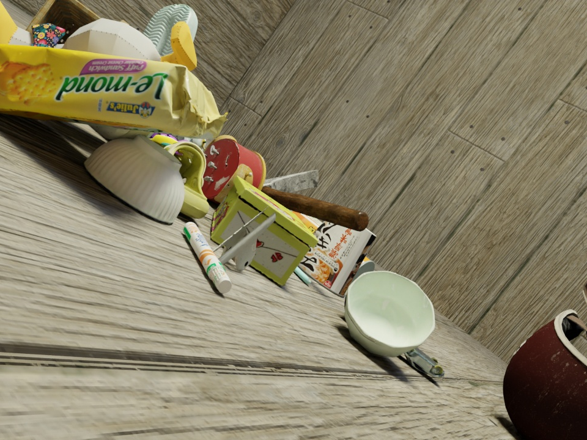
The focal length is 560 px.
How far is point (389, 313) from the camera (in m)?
0.704
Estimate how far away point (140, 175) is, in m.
0.596
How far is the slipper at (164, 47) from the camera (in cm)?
88.0
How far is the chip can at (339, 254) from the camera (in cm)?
120.8
